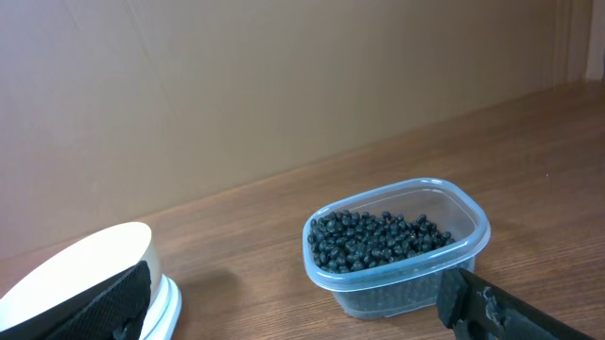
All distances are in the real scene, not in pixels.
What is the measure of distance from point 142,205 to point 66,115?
9.01 inches

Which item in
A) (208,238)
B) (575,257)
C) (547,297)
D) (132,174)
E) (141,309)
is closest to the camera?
(141,309)

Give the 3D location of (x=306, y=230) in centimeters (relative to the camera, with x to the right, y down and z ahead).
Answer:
(0.7, 6.4, 31.6)

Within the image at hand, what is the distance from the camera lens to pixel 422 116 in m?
0.605

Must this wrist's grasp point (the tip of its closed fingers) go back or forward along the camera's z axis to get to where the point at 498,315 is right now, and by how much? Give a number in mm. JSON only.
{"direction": "back", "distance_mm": 24}

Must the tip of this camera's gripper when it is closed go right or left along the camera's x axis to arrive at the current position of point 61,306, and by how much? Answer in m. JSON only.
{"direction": "left", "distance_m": 0.051}

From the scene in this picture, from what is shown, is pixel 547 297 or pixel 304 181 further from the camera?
pixel 304 181

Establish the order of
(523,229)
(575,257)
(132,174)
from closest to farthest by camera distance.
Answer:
(575,257)
(523,229)
(132,174)

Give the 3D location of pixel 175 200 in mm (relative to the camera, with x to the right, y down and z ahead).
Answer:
(-274, 70, 675)

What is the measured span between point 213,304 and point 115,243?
0.154 m

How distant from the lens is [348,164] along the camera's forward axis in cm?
58.1

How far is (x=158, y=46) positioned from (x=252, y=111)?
19.6 cm

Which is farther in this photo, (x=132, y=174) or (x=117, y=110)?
(x=132, y=174)

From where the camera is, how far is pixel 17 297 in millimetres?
338

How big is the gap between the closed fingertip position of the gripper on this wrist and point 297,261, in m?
0.308

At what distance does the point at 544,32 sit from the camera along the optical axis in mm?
541

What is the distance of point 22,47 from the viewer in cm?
52.6

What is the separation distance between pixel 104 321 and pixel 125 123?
0.608 m

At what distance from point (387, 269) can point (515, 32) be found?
0.543 metres

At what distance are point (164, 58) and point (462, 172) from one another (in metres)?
0.525

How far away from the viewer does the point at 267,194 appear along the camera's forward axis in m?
0.585

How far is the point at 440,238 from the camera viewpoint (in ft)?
0.987

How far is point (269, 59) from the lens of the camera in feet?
1.793

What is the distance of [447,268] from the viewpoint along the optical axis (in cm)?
23.5

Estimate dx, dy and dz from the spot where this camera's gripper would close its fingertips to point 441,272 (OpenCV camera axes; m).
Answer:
(0.112, 0.046, 0.144)

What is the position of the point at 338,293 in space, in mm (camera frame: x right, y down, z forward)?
(35, 109, 268)

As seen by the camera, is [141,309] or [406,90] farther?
[406,90]
